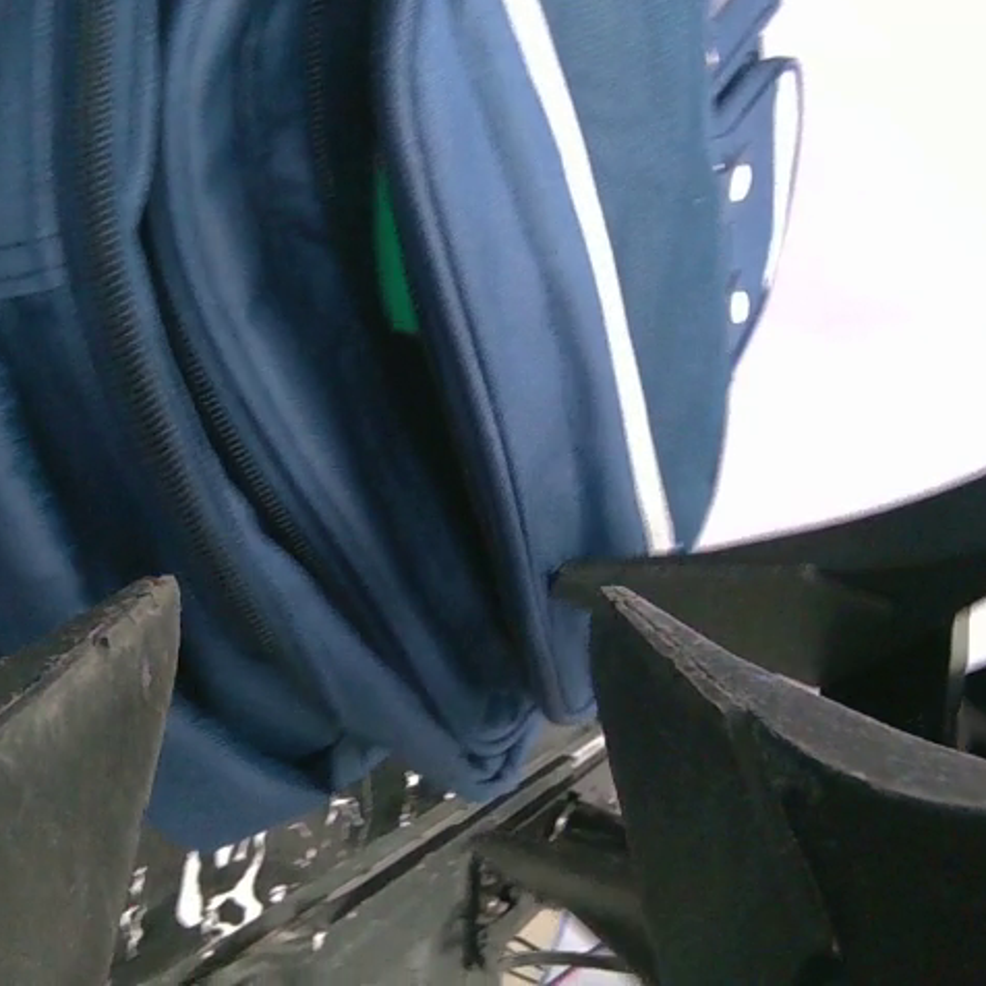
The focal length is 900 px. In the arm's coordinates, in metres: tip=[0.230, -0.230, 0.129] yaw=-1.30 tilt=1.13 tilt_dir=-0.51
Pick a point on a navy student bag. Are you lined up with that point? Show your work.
Navy student bag: pixel (150, 179)
Going straight down, the gripper lands at: (132, 554)
Gap right in the image ≈ -0.003 m
Gap up in the image ≈ 0.071 m
Image right, in the arm's axes = (cos(yaw), sin(yaw)) = (cos(-1.30), sin(-1.30)) = (0.267, -0.964)
Image up, in the arm's axes = (-sin(yaw), cos(yaw)) = (0.964, 0.267)
Move = gap right · image right + gap up · image up = -0.003 · (0.267, -0.964) + 0.071 · (0.964, 0.267) = (0.068, 0.022) m
New position = tip + move = (0.230, -0.230) + (0.068, 0.022) = (0.298, -0.208) m
Distance to move = √(0.068² + 0.022²) = 0.071 m
Lined up (within 0.02 m)? 0.071 ≥ 0.02, so no
